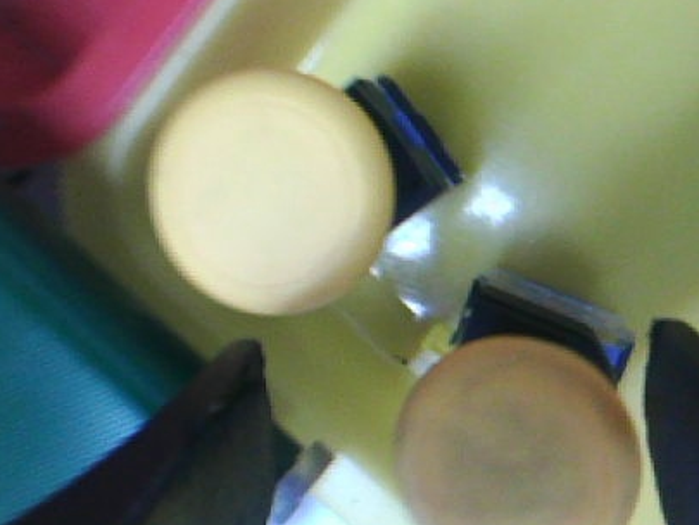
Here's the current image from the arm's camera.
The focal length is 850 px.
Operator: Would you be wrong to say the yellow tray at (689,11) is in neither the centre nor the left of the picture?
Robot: No.
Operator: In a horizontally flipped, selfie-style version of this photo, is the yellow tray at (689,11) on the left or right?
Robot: Left.
